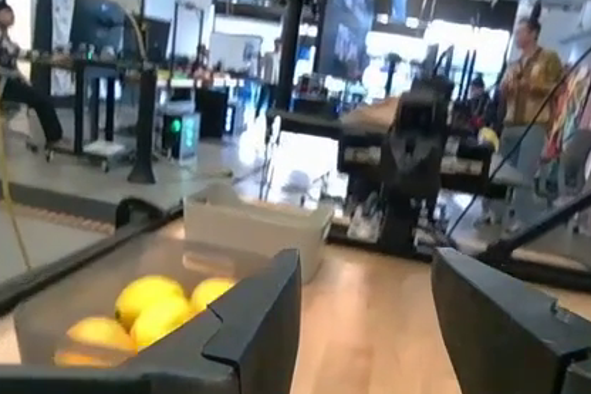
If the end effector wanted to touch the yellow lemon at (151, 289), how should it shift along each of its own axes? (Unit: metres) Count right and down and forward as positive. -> -0.168, 0.166, 0.267
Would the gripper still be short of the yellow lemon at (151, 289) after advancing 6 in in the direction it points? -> yes
